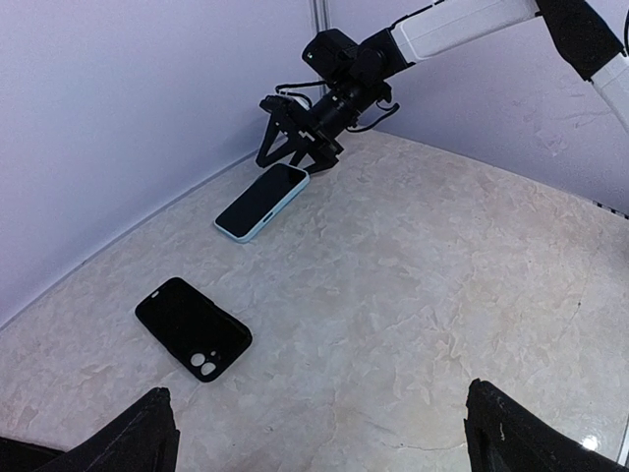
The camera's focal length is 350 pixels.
sideways offset the black phone case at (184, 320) vs gripper
Use a full sentence. The TCP must translate sideways to align with the black phone case, by 15.0 cm left.
how far do I still have to push forward to be even with the black phone case
Use a full sentence. To be level with the black phone case, the gripper must still advance 23.0 cm.
